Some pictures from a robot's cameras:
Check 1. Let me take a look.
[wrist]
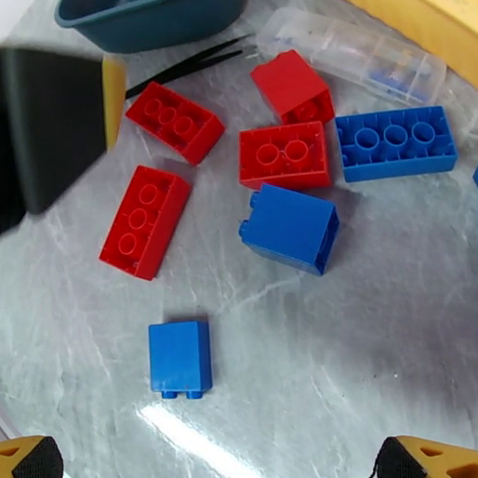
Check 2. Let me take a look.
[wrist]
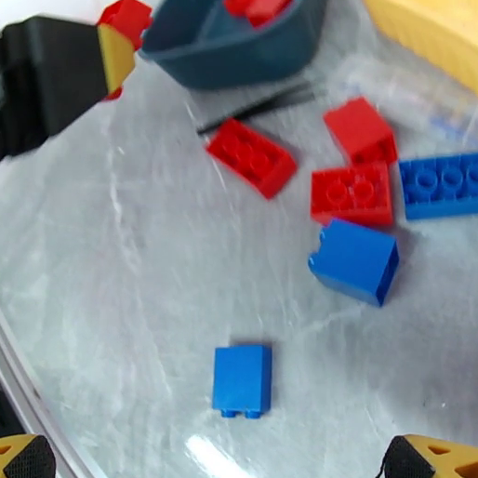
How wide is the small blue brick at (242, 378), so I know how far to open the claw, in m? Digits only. 0.034
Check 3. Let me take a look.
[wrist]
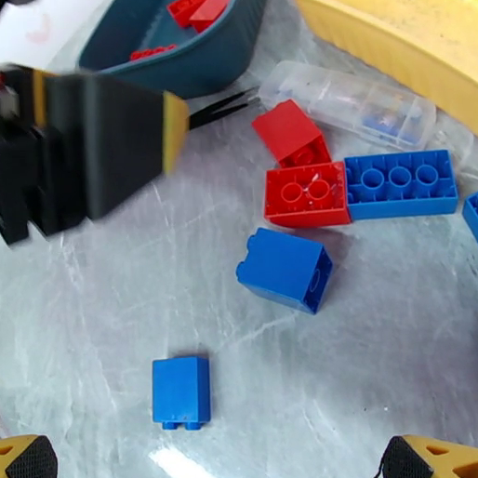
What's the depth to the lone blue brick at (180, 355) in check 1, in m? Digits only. 0.210
